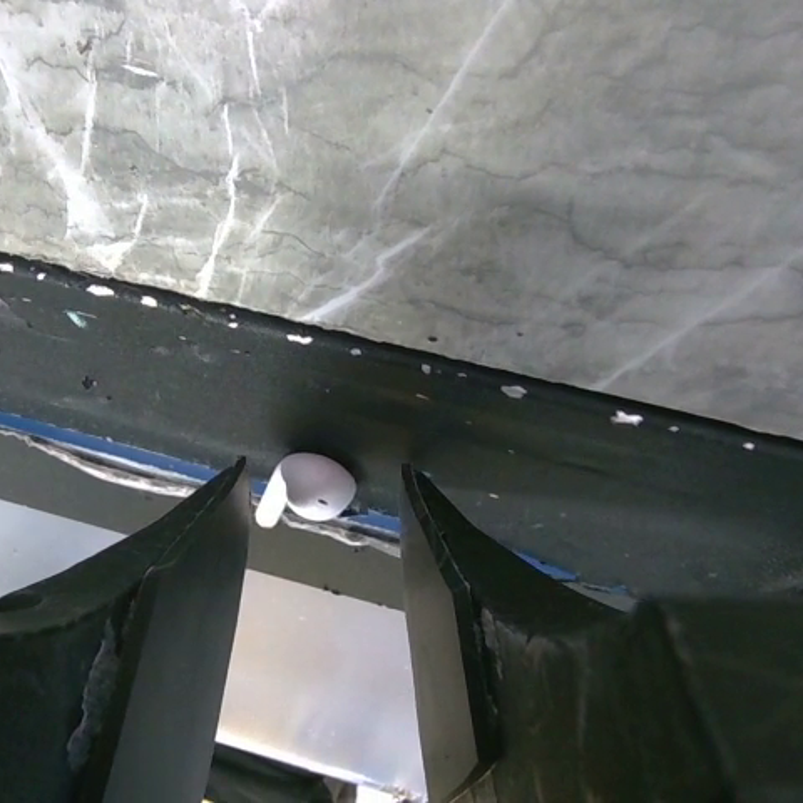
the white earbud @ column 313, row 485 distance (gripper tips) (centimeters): 0.4
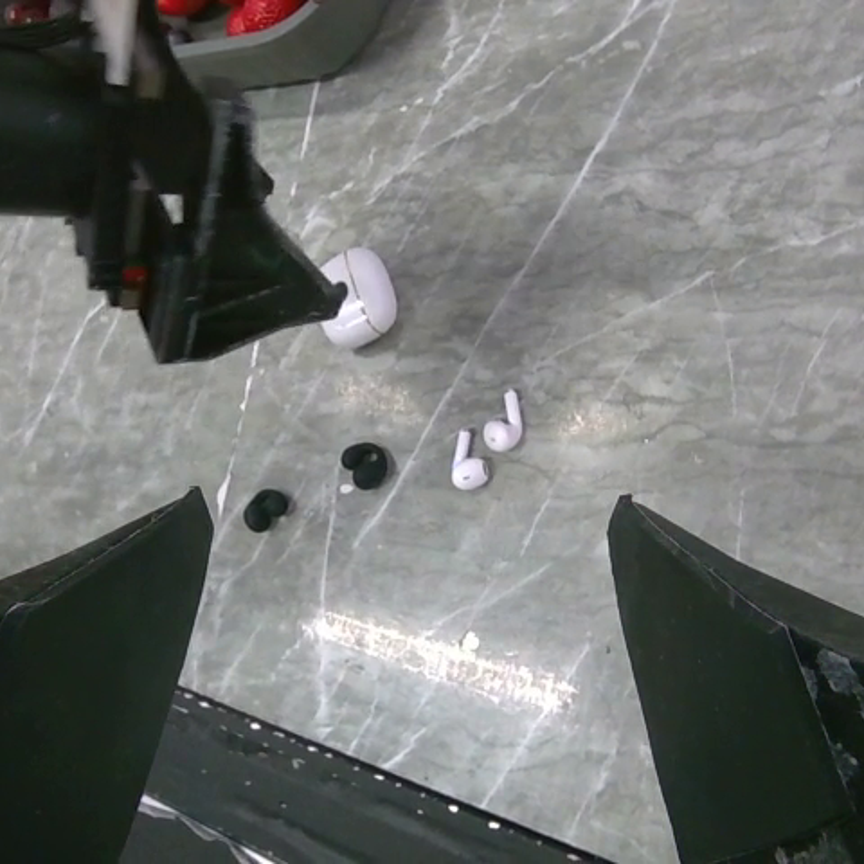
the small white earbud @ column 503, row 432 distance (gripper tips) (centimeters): 19.9
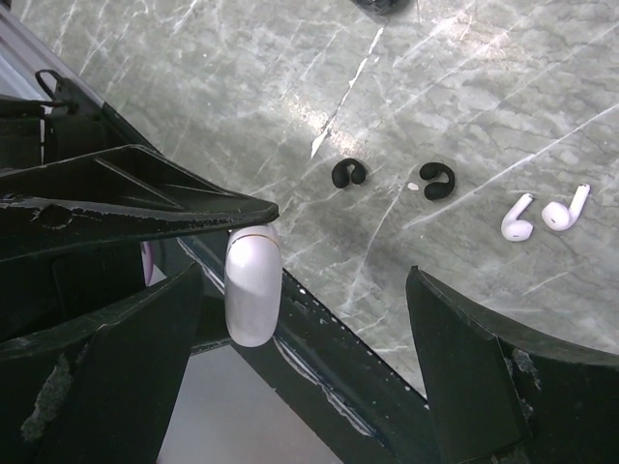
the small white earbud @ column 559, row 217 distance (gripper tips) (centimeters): 17.3
